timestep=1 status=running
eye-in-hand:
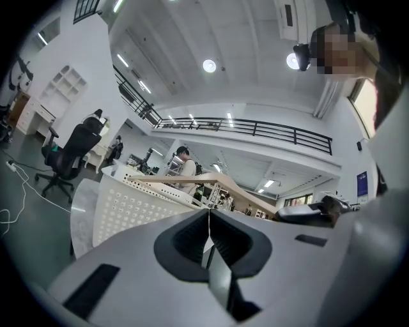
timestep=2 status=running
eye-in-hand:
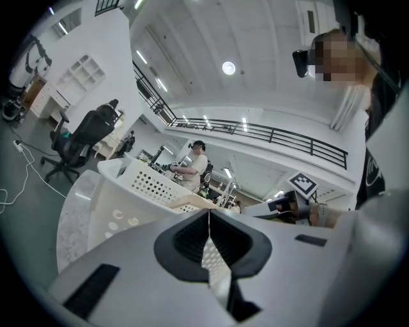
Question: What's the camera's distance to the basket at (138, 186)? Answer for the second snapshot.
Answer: Close to 0.27 m.

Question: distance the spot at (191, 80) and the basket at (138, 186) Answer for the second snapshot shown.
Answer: Looks like 6.71 m.

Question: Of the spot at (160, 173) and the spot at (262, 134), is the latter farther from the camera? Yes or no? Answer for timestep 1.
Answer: No.

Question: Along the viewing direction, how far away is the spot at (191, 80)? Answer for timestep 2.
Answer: I'd say 4.73 m.

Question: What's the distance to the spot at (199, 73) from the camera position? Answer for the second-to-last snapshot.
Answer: That's 3.88 m.

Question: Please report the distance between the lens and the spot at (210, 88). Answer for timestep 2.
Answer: I'd estimate 4.83 m.

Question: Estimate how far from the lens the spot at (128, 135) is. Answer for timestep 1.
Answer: Close to 4.29 m.

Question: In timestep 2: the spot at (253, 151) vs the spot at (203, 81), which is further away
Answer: I think the spot at (203, 81).

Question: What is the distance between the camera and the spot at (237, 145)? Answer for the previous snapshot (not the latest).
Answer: Roughly 2.70 m from the viewpoint.

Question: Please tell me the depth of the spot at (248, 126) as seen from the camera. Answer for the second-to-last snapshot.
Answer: I'd say 3.05 m.

